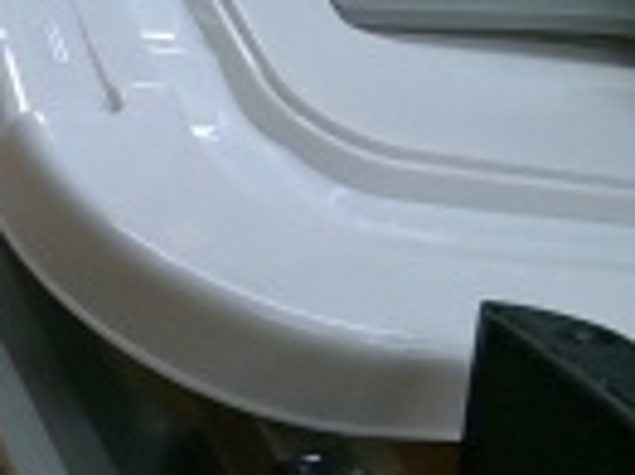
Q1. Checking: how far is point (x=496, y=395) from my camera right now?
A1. approximately 9.5 cm

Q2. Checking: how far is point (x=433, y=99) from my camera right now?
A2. approximately 16.5 cm

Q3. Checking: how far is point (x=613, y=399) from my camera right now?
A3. approximately 8.1 cm

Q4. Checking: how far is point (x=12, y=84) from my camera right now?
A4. approximately 12.4 cm

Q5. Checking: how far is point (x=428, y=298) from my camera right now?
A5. approximately 11.9 cm

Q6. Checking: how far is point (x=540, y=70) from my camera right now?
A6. approximately 18.8 cm

